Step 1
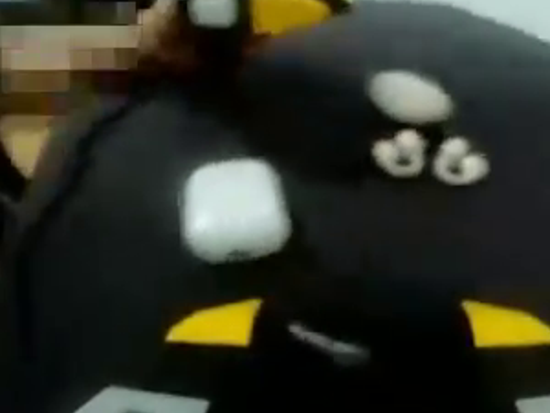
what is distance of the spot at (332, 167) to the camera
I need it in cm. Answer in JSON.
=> {"estimate_cm": 22.4}
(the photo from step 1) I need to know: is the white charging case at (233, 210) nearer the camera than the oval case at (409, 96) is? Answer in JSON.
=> {"estimate": true}
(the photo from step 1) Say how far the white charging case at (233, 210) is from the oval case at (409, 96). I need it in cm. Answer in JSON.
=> {"estimate_cm": 15.6}
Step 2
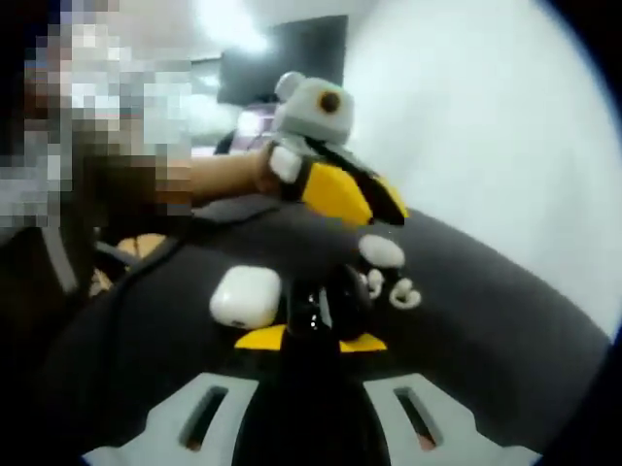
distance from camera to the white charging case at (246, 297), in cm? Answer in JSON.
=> {"estimate_cm": 11.9}
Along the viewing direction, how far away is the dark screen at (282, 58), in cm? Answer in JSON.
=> {"estimate_cm": 57.9}
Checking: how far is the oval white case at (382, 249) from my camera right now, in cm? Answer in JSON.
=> {"estimate_cm": 22.1}
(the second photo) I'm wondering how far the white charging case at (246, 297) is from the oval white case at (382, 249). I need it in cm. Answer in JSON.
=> {"estimate_cm": 15.9}
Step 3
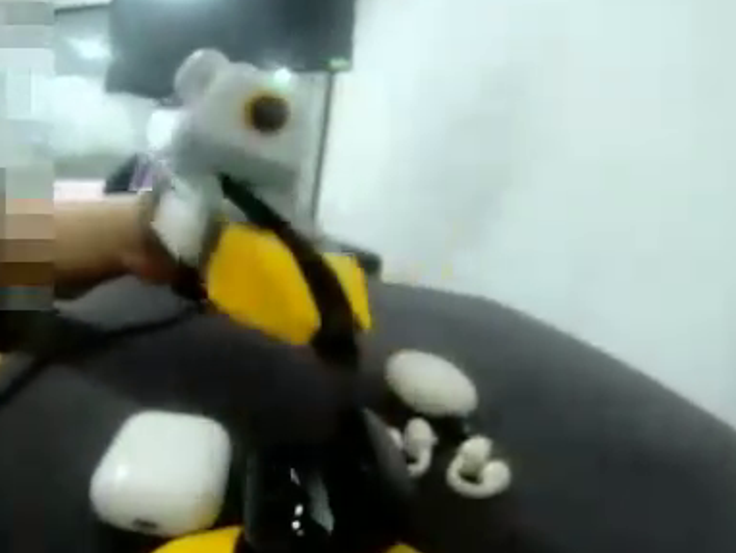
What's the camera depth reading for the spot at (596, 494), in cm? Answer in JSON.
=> {"estimate_cm": 16.6}
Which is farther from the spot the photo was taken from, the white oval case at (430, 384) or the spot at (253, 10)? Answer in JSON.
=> {"estimate": "spot at (253, 10)"}
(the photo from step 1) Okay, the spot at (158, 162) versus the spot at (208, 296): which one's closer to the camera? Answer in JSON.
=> {"estimate": "spot at (208, 296)"}
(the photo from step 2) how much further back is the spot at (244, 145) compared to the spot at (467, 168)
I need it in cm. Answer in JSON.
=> {"estimate_cm": 30.7}
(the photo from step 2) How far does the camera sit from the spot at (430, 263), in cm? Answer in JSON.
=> {"estimate_cm": 25.9}
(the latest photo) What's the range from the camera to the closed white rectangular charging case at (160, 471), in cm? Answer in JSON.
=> {"estimate_cm": 10.2}
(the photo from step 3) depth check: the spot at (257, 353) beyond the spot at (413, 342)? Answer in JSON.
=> {"estimate": false}
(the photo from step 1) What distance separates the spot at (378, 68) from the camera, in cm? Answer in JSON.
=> {"estimate_cm": 35.6}
